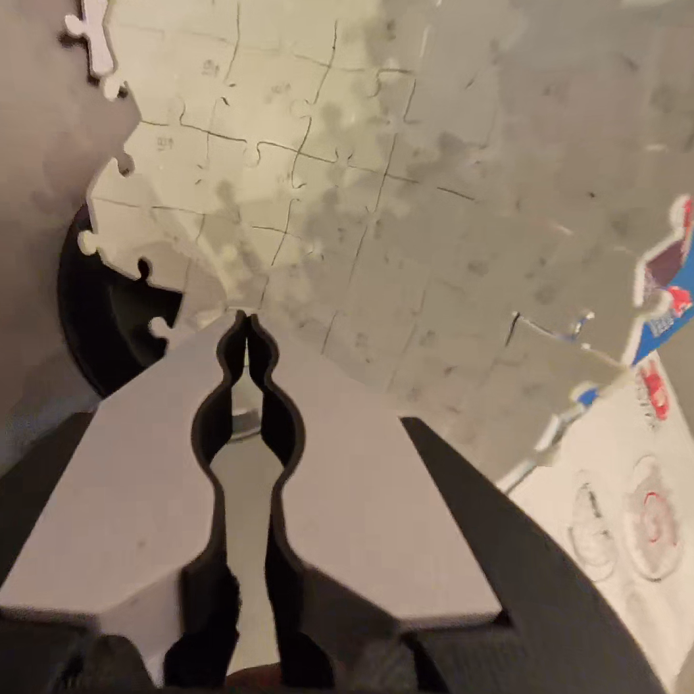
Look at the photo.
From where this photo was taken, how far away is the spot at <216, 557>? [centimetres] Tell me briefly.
The depth of the spot at <216, 557> is 6.9 centimetres.
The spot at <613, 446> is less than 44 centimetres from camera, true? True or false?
True
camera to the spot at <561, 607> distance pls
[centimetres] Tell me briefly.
The camera is separated from the spot at <561, 607> by 7.0 centimetres.
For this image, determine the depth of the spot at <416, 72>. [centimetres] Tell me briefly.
Looking through the camera, the spot at <416, 72> is about 14.3 centimetres away.
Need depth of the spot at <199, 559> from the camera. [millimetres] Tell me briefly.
Seen from the camera, the spot at <199, 559> lies at a depth of 66 millimetres.
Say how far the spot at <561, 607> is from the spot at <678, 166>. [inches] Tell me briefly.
As the crow flies, the spot at <561, 607> to the spot at <678, 166> is 3.5 inches.
